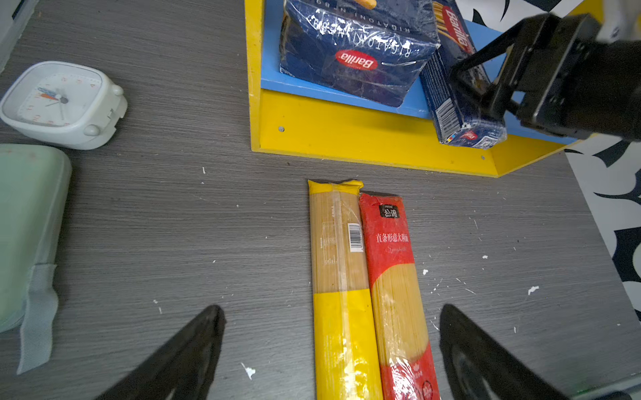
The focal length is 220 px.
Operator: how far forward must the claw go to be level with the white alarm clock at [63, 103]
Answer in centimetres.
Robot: The approach depth from the fingertips to the white alarm clock at [63, 103] is about 21.5 cm.
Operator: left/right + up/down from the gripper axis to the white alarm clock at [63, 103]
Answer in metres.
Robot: The sideways and vertical offset from the gripper's axis to the white alarm clock at [63, 103] is 0.302 m left and 0.056 m up.
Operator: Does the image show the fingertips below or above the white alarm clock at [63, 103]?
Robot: In the image, the fingertips are below the white alarm clock at [63, 103].
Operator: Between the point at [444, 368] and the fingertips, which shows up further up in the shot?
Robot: In the shot, the fingertips appear further up.
